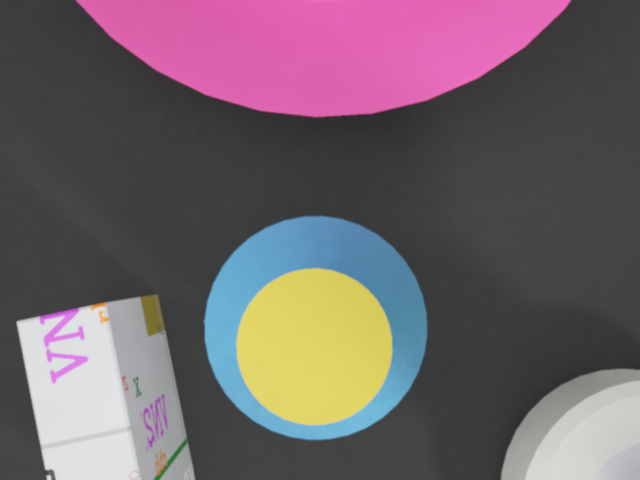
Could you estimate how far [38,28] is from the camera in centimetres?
28.6

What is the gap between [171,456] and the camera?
250mm

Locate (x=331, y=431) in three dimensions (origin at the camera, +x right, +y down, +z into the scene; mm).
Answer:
(3, 47, 174)

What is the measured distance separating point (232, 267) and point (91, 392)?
0.069m

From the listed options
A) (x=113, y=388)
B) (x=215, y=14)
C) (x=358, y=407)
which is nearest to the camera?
(x=358, y=407)

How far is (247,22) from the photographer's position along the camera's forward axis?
0.908 feet

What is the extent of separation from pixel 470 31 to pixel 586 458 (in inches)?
6.29

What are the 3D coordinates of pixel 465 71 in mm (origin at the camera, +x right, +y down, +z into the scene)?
(54, -62, 261)

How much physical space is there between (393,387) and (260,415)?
0.109 feet

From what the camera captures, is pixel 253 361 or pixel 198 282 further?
pixel 198 282

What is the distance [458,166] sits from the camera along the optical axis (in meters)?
0.284

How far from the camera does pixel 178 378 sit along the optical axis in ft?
0.920

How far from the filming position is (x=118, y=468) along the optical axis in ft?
0.689

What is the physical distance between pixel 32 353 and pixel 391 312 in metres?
0.115

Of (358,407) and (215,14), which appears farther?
(215,14)

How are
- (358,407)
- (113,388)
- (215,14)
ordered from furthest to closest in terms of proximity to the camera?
(215,14)
(113,388)
(358,407)

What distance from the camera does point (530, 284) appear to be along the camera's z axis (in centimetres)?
28.2

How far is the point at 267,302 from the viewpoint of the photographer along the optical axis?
0.137 metres

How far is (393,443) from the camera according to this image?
0.279 m

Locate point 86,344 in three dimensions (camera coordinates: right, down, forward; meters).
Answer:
(-0.070, 0.031, 0.211)

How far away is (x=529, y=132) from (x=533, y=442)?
12.0cm
